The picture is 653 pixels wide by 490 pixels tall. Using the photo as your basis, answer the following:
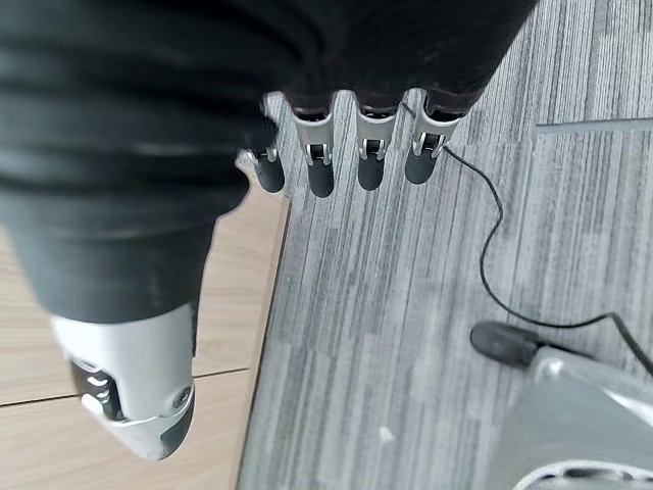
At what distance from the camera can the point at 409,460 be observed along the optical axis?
1.957 feet

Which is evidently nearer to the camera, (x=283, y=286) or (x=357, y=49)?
(x=357, y=49)

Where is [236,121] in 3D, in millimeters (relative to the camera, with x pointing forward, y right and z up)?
(56, -13, 24)

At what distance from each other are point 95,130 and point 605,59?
32.41 inches

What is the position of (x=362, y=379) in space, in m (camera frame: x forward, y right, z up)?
(0.666, 0.107, -0.247)

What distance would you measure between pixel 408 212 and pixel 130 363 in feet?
2.206

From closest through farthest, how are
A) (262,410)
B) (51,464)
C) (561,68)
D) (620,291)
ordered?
1. (51,464)
2. (620,291)
3. (561,68)
4. (262,410)

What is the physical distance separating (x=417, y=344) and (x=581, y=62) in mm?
594

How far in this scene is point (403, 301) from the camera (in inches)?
25.66

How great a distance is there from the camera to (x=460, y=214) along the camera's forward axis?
2.059 feet

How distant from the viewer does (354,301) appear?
0.704 meters

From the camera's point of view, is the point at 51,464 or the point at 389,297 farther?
the point at 389,297

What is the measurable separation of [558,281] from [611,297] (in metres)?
0.072

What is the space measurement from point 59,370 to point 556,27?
101.4cm

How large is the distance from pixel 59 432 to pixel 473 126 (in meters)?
0.860

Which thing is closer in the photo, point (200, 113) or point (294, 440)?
point (200, 113)

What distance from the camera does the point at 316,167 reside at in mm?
159

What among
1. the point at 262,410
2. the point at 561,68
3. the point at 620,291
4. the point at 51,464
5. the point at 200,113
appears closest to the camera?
the point at 200,113

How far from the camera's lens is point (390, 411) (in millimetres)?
627

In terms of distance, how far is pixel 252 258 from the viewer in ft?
2.433

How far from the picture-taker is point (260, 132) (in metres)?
0.063

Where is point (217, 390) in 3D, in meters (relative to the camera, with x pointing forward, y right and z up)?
(0.680, -0.197, -0.276)

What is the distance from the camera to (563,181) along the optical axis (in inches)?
21.93
